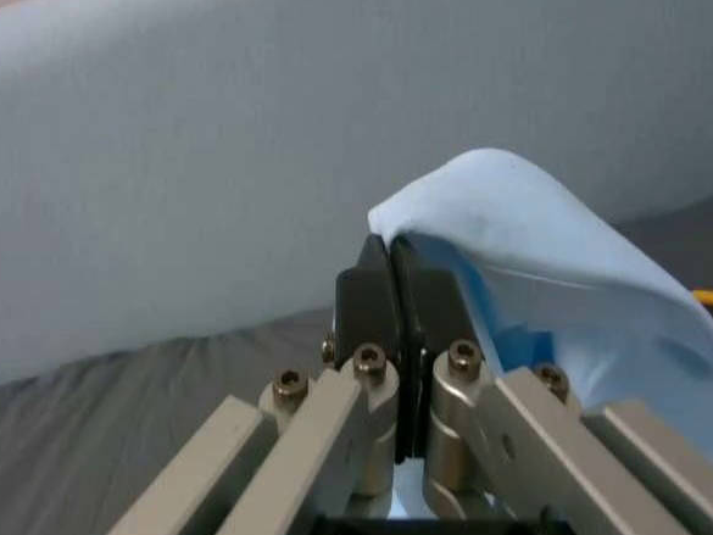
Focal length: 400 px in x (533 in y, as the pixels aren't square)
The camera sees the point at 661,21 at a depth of 45.1 centimeters.
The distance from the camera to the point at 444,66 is 46.8 centimeters.
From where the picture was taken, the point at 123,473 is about 48.8 centimeters away.
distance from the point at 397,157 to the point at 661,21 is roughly 31.5 centimeters
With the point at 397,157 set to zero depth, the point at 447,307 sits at -40.4 centimeters.
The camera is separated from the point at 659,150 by 51.9 centimeters.
